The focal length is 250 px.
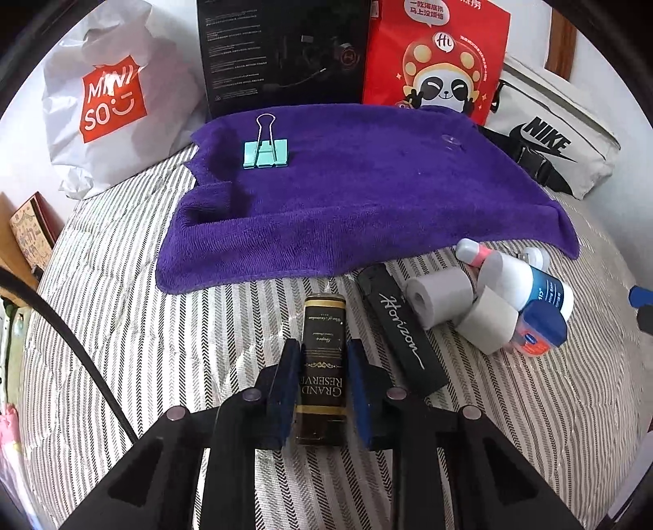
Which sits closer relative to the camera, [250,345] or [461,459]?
[461,459]

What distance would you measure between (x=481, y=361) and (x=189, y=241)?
0.181 m

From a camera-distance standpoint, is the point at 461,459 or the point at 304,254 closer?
the point at 461,459

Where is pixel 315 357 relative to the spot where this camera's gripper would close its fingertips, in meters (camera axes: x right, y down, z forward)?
(-0.003, 0.001, -0.014)

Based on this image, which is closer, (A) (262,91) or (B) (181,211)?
(B) (181,211)

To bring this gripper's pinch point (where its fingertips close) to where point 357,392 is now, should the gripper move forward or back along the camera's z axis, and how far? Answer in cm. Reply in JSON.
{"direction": "back", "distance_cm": 4.3}

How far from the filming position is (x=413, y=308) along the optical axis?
13.0 cm

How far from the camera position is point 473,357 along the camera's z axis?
0.407ft

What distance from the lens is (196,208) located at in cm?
13.4

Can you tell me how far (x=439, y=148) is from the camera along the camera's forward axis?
258 mm

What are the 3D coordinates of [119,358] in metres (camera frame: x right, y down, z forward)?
(-0.130, 0.049, 0.116)

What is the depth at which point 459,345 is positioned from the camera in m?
0.129

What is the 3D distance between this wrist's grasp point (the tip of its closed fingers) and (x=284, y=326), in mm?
24

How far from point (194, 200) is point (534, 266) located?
252mm

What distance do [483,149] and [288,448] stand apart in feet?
1.212

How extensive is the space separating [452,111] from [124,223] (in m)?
0.430

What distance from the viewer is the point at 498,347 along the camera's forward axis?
0.111 m

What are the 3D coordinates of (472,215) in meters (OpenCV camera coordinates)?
(0.103, -0.047, 0.145)

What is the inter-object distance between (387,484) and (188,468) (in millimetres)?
90

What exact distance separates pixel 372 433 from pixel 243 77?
0.357 metres

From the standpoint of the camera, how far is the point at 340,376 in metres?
0.113

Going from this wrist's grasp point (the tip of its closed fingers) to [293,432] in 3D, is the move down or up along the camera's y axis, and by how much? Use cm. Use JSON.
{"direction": "down", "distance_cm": 3.7}

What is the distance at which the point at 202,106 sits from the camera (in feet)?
0.804

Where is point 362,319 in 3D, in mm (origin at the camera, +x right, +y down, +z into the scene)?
(22, 20, 139)

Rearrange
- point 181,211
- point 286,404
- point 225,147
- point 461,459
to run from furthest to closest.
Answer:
1. point 225,147
2. point 181,211
3. point 286,404
4. point 461,459

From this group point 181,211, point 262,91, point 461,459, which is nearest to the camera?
point 461,459

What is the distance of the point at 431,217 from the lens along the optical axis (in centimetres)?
13.9
